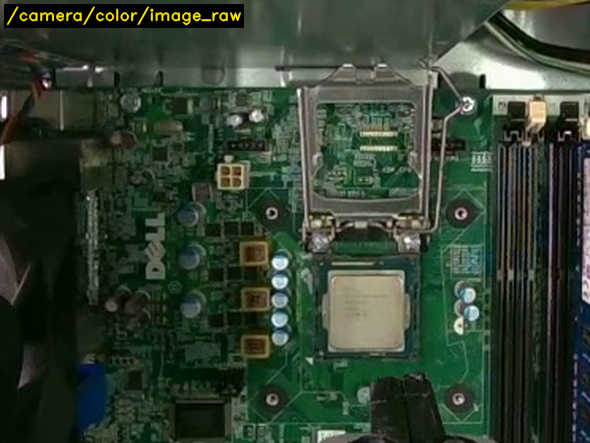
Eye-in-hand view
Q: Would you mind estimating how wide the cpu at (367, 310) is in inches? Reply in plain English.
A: The width of the cpu at (367, 310) is 1.3 in.
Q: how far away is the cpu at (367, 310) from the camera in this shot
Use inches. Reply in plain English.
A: The cpu at (367, 310) has a depth from the camera of 9.8 in.
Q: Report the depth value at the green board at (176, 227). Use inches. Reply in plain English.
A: In camera coordinates, the green board at (176, 227) has a depth of 9.9 in.
